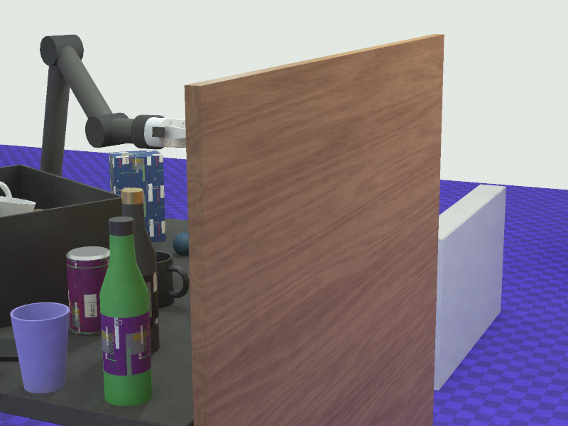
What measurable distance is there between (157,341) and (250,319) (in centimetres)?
24.8

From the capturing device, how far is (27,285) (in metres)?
1.583

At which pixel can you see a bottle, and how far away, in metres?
(125, 321), 1.261 metres

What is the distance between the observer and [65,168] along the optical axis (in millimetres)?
6483

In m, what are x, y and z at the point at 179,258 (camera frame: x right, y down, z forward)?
(-0.196, 0.084, 1.941)

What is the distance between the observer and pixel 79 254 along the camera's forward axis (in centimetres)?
151.4

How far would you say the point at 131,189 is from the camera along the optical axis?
1.430 metres

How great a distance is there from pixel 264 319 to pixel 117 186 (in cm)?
78.6

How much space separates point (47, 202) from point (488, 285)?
6.551 ft

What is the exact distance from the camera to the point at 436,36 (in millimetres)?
1878

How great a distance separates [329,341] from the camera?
1522 millimetres

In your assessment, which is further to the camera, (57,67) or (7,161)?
(7,161)

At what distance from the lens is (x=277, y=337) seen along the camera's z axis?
1350mm

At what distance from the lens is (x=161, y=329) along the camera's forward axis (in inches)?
61.28

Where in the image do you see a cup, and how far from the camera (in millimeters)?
[42,345], 1303 millimeters

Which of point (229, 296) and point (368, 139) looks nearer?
point (229, 296)

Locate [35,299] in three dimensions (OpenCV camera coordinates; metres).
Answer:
(-0.382, 0.133, 1.597)

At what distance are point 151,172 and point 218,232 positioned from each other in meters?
0.877

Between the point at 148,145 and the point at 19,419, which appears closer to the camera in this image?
the point at 148,145
